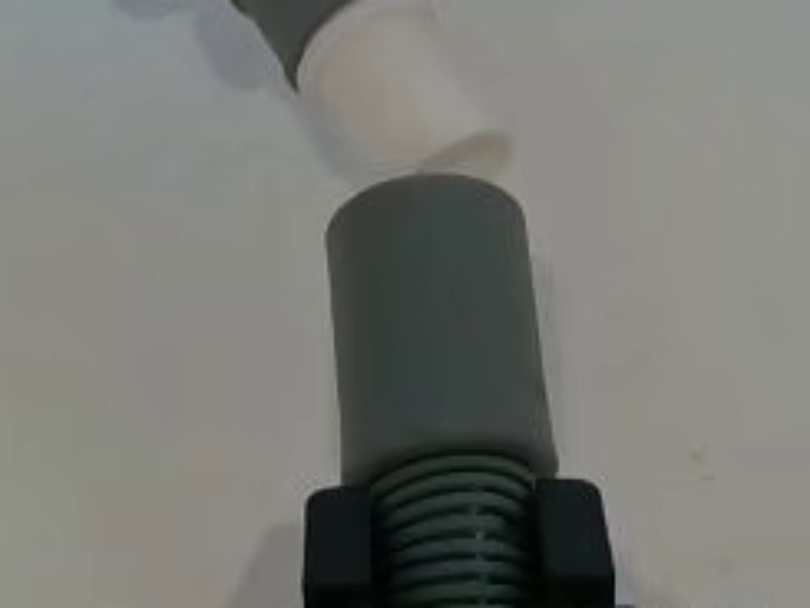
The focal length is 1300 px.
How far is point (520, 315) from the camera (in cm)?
17.3
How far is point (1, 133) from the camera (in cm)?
26.5
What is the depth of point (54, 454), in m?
0.239
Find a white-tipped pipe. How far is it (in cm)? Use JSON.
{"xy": [385, 87], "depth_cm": 17.6}
